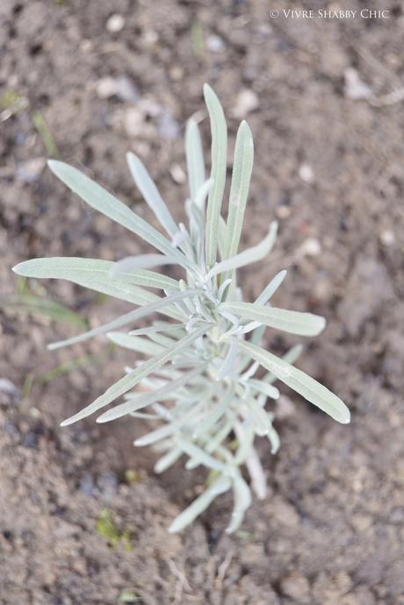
Query: Tell me the actual length of the silvery green leaf seen at (216, 170). A rough figure will do.
Result: about 2 inches
